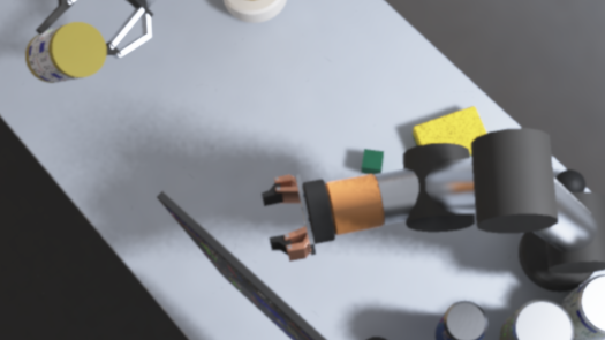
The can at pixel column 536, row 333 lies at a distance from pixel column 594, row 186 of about 105.9 centimeters.
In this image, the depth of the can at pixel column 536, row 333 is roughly 102.7 centimeters.
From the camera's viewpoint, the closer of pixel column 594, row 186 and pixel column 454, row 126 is pixel column 454, row 126.
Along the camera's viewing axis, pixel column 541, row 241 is 112.4 centimeters out.
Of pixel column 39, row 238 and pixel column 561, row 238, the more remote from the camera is pixel column 39, row 238.
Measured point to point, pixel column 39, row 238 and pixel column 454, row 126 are 134.7 centimeters apart.
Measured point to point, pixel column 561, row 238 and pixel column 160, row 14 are 70.9 centimeters apart.
